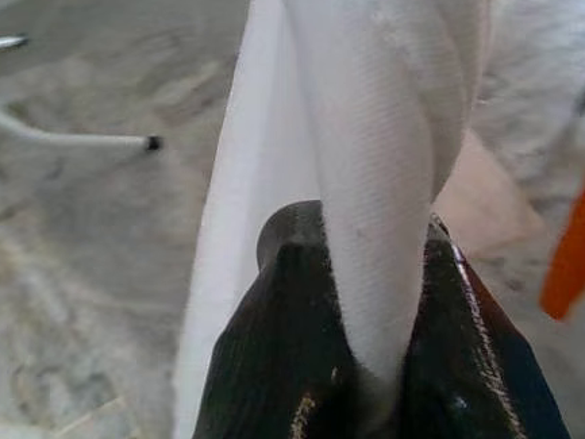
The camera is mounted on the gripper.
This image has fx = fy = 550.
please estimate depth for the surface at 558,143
Approximately 1018 millimetres.
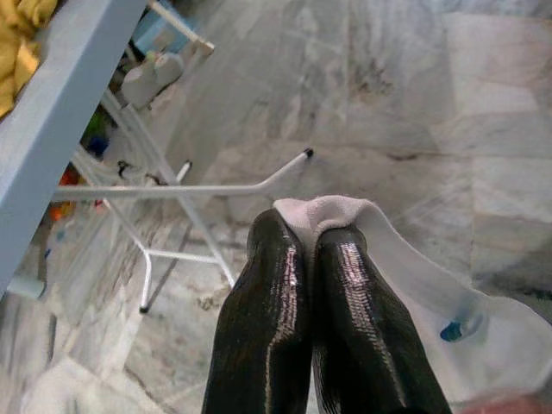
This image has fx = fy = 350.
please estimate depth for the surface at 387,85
Approximately 1053 millimetres.
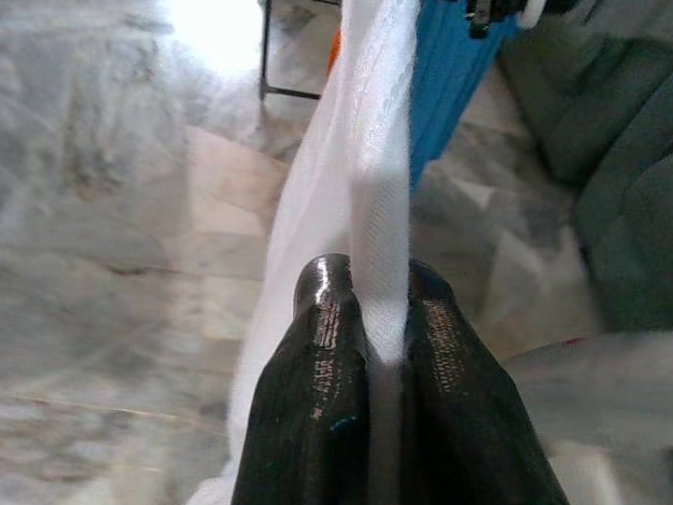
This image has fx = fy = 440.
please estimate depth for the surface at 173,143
Approximately 1169 millimetres.
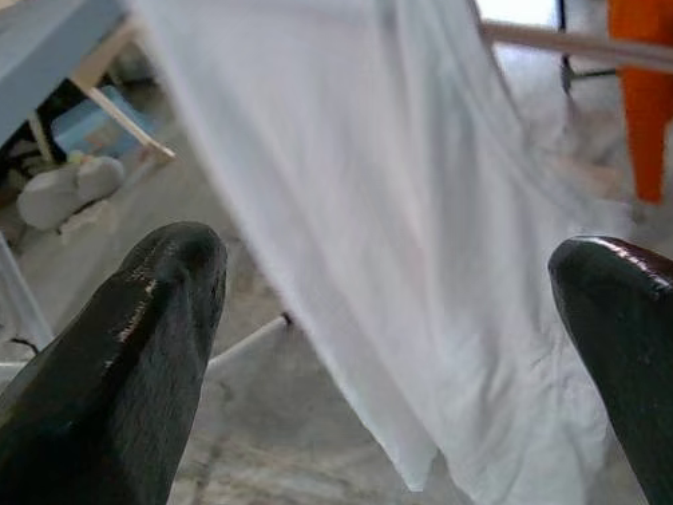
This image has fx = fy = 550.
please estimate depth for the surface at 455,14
Approximately 248 millimetres.
